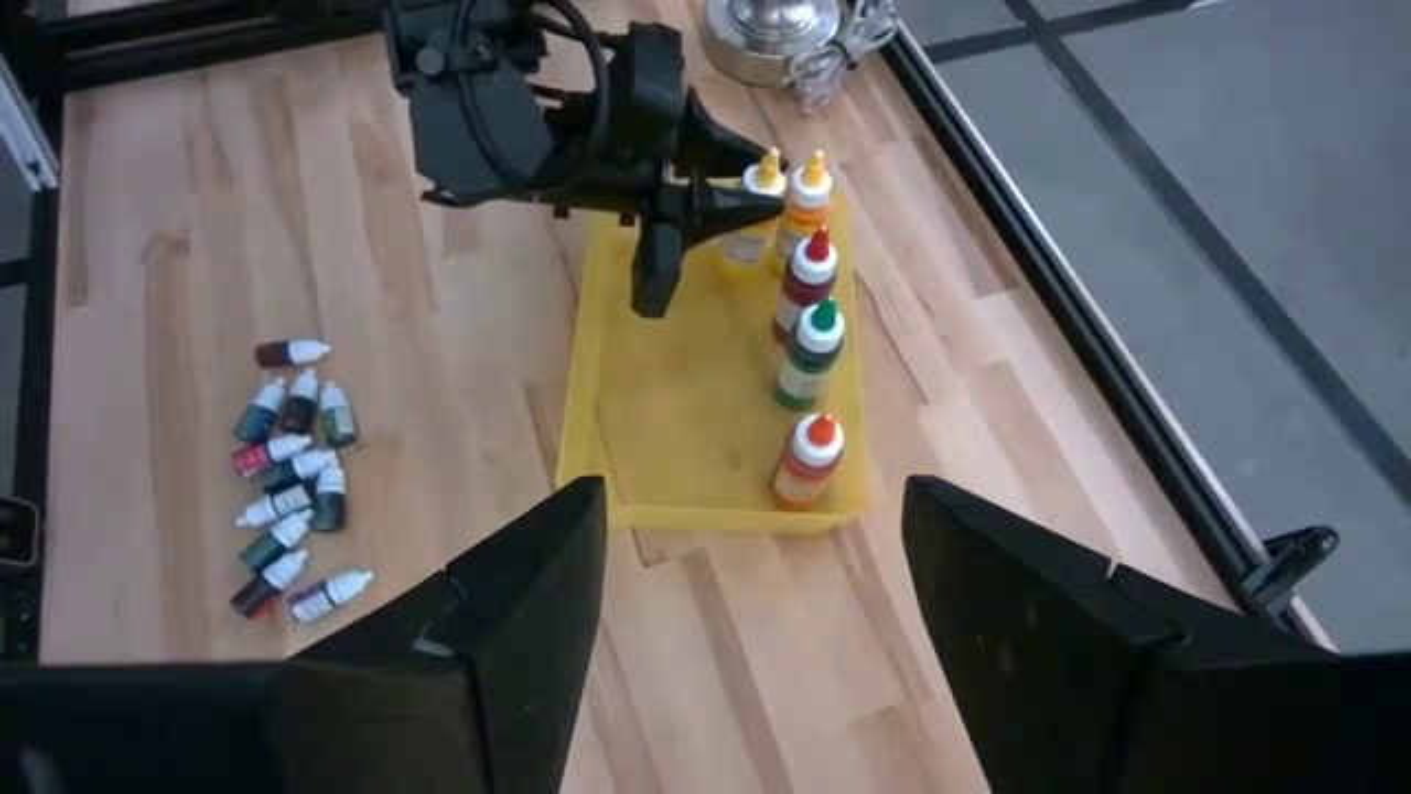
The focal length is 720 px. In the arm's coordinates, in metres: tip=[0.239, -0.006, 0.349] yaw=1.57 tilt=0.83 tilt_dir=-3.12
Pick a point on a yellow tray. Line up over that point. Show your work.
Yellow tray: pixel (677, 422)
Where the gripper would land: (733, 693)
Gap right in the image ≈ -0.037 m
Gap up in the image ≈ 0.179 m
Image right, in the arm's axes = (cos(yaw), sin(yaw)) = (cos(1.57), sin(1.57)) = (0.001, 1.000)
Image up, in the arm's axes = (-sin(yaw), cos(yaw)) = (-1.000, 0.001)
Move = gap right * image right + gap up * image up = -0.037 * (0.001, 1.000) + 0.179 * (-1.000, 0.001) = (-0.179, -0.037) m
Target = tip + move = (0.239, -0.006) + (-0.179, -0.037) = (0.060, -0.043) m
Distance to move = sqrt((-0.179)^2 + (-0.037)^2) = 0.183 m
Lined up before moving (within 0.02 m)? 0.183 >= 0.02, so no
